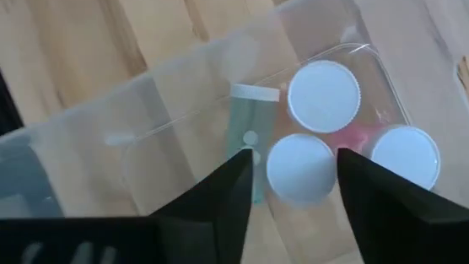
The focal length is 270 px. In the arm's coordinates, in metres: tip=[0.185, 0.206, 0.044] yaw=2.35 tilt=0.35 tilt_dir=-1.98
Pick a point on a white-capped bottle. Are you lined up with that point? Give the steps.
White-capped bottle: pixel (299, 169)
Spot straight below the gripper: (299, 159)
Offset right in the picture ≈ 0.001 m
Offset up in the picture ≈ -0.002 m
Picture right, in the arm's axes = (cos(yaw), sin(yaw)) = (cos(2.35), sin(2.35)) = (-0.703, 0.711)
Picture up, in the arm's axes = (-sin(yaw), cos(yaw)) = (-0.711, -0.703)
Move = offset right × picture right + offset up × picture up = 0.001 × (-0.703, 0.711) + (-0.002) × (-0.711, -0.703) = (0.001, 0.002) m
Target = tip + move = (0.185, 0.206) + (0.001, 0.002) = (0.186, 0.208) m
Length of the move = √(0.001² + 0.002²) = 0.002 m
Lined up (within 0.02 m)? 0.002 < 0.02, so yes
